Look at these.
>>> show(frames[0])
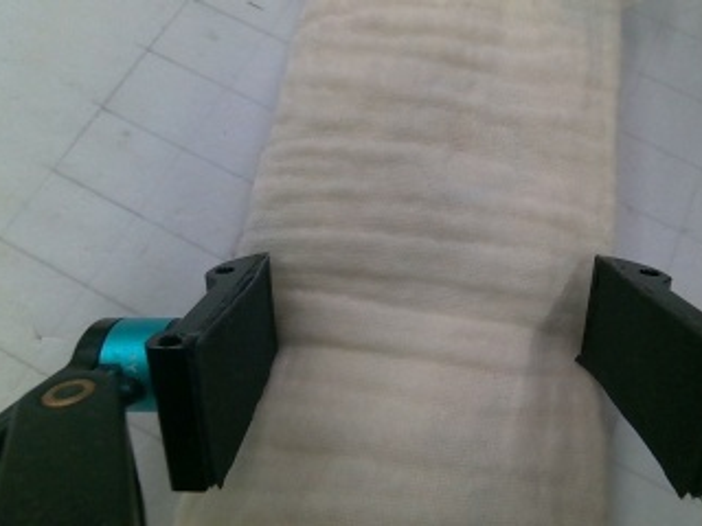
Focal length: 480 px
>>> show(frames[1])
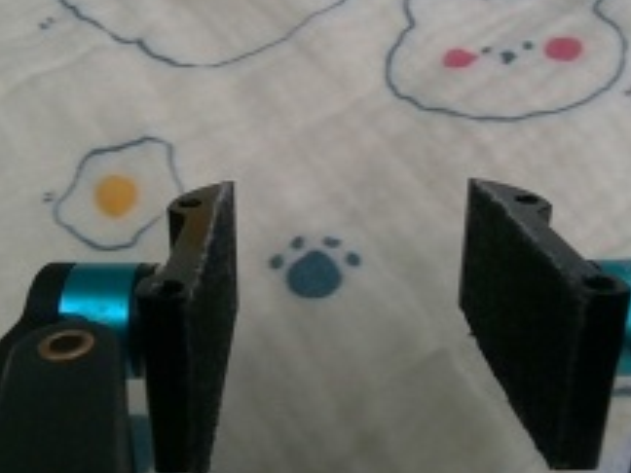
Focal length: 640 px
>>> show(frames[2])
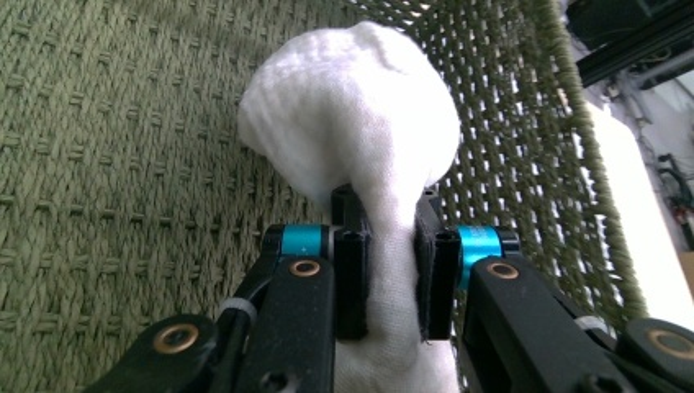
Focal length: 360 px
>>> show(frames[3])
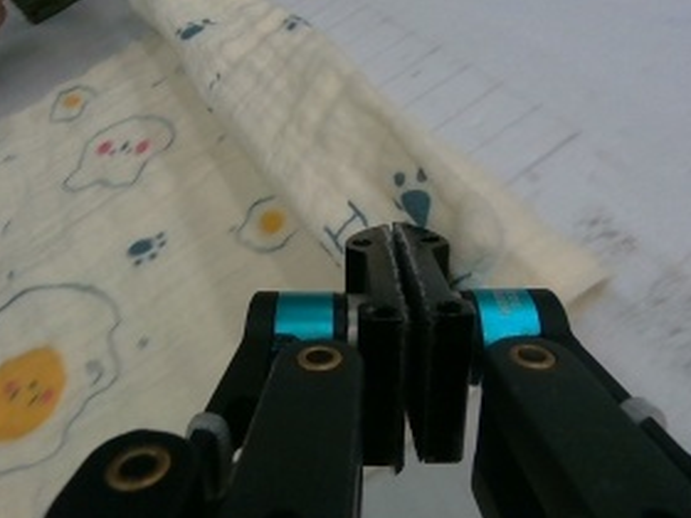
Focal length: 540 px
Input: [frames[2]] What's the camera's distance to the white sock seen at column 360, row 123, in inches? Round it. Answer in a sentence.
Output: From the lens, the white sock seen at column 360, row 123 is about 4 inches away.
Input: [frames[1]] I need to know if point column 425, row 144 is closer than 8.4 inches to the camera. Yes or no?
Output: yes
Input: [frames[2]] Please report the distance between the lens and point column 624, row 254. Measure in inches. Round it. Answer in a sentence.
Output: Looking through the camera, point column 624, row 254 is about 6 inches away.
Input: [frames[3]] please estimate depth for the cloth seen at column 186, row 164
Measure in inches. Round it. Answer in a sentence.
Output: The distance between the lens and the cloth seen at column 186, row 164 is 9 inches.
